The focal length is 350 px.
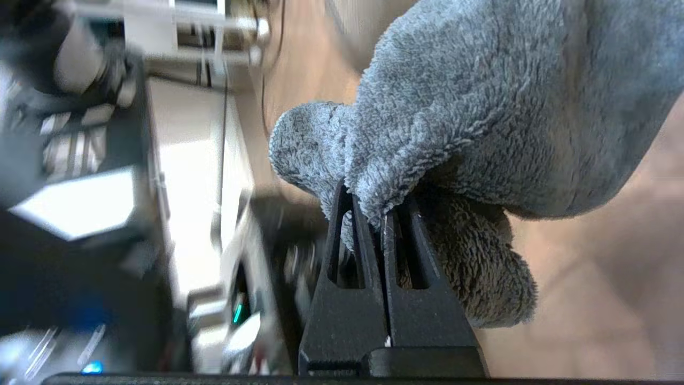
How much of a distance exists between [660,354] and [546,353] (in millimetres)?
101

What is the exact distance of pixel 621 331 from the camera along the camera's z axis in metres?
0.275

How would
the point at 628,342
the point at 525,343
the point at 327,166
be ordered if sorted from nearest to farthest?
the point at 327,166
the point at 628,342
the point at 525,343

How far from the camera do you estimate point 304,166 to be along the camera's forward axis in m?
0.137

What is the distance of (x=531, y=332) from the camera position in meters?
0.356

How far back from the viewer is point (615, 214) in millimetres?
275

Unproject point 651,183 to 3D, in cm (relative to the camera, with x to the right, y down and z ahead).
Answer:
(22.7, -1.2, 24.9)

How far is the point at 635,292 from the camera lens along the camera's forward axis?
264 mm

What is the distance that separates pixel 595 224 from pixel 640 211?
36mm

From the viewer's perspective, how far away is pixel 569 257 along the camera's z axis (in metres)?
0.311

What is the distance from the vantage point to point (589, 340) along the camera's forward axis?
299 mm

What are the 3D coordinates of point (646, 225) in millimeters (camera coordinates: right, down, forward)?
(228, 19, 255)

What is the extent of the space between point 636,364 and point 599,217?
117 mm

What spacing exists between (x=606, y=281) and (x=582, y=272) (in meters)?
0.021

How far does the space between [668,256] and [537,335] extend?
0.485 feet

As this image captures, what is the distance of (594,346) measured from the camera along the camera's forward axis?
0.296 metres

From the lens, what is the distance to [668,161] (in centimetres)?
24.0

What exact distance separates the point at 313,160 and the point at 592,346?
316mm

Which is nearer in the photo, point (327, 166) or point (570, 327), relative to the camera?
point (327, 166)

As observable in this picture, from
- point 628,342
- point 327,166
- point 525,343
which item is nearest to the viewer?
point 327,166

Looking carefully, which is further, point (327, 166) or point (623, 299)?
point (623, 299)

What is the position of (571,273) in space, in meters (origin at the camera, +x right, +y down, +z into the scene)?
(0.208, 0.068, 0.311)
